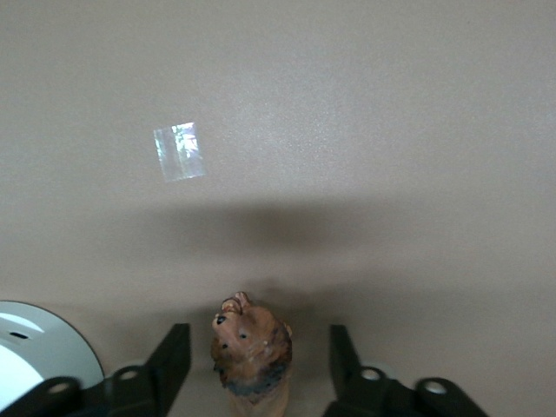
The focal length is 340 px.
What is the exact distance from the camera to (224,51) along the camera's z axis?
18.0 centimetres

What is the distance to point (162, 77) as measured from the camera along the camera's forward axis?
0.182 meters

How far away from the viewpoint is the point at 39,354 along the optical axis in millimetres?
168

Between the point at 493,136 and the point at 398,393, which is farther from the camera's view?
the point at 493,136

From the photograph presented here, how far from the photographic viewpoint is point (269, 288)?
0.194m

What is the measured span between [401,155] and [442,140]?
24 mm

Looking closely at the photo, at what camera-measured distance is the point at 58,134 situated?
18.5cm

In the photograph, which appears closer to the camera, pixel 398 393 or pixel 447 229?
pixel 398 393

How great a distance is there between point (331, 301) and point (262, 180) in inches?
3.15

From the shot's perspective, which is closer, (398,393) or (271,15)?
(398,393)

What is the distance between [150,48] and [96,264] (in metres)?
0.124

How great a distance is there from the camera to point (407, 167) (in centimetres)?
18.7

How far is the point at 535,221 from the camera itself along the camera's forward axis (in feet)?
0.622

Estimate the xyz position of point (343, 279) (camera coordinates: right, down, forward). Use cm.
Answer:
(3.6, 3.8, 19.3)

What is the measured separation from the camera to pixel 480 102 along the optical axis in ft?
0.600

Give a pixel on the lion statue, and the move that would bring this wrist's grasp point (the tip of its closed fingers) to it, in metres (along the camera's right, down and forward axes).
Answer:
[251,348], offset (-0.001, -0.009, -0.034)

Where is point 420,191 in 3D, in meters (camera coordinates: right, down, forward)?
(0.079, -0.012, 0.188)

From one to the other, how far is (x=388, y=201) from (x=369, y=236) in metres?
0.023
